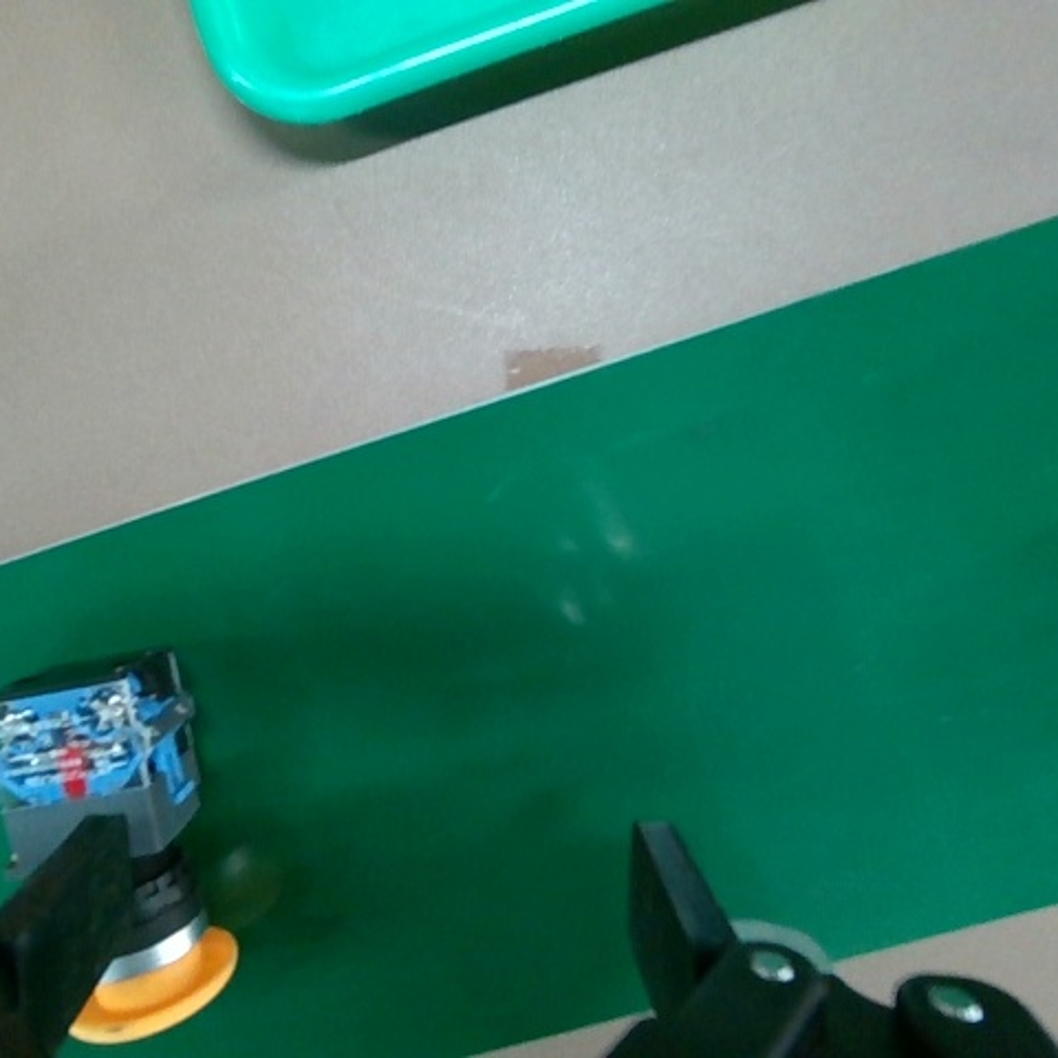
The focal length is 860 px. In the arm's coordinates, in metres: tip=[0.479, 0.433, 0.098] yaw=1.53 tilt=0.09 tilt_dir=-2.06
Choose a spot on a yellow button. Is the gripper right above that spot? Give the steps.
Yellow button: pixel (157, 992)
Going straight down, the gripper lands at: (408, 777)
Offset right in the picture ≈ -0.048 m
Offset up in the picture ≈ -0.034 m
Picture right, in the arm's axes = (cos(yaw), sin(yaw)) = (cos(1.53), sin(1.53)) = (0.041, 0.999)
Picture up, in the arm's axes = (-sin(yaw), cos(yaw)) = (-0.999, 0.041)
Move = offset right × picture right + offset up × picture up = -0.048 × (0.041, 0.999) + (-0.034) × (-0.999, 0.041) = (0.032, -0.049) m
New position = tip + move = (0.479, 0.433) + (0.032, -0.049) = (0.511, 0.384) m
Distance to move = √(0.032² + (-0.049)²) = 0.059 m
Lined up (within 0.02 m)? 0.059 ≥ 0.02, so no
